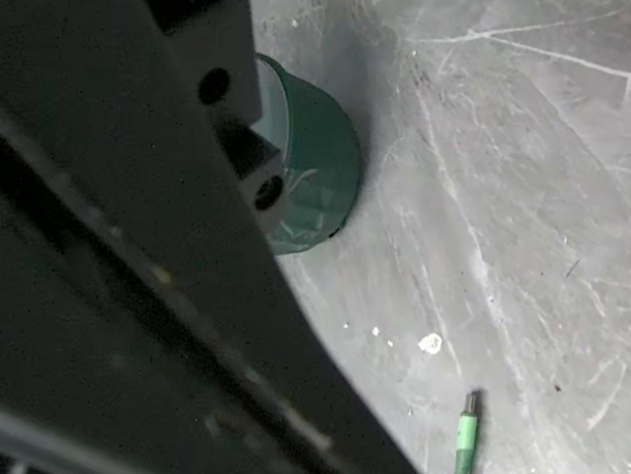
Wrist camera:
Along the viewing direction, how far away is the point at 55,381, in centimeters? about 7 cm
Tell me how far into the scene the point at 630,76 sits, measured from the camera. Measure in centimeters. about 24 cm
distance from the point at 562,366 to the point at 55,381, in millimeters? about 214 mm
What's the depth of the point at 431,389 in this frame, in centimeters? about 29 cm
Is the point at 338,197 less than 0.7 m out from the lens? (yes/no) yes
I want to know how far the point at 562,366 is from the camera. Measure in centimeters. about 24 cm
